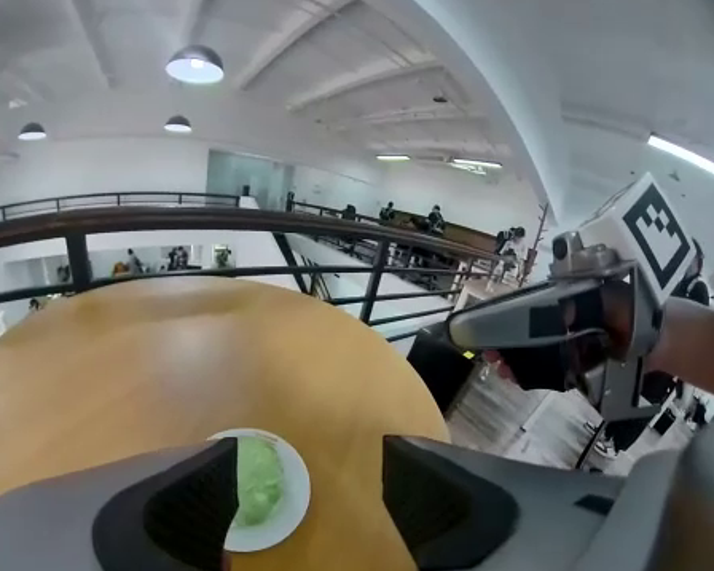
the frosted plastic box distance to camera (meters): not in this picture
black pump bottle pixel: not in frame
Euclidean distance pixel (113, 249) to pixel (279, 118) (meters): 5.29
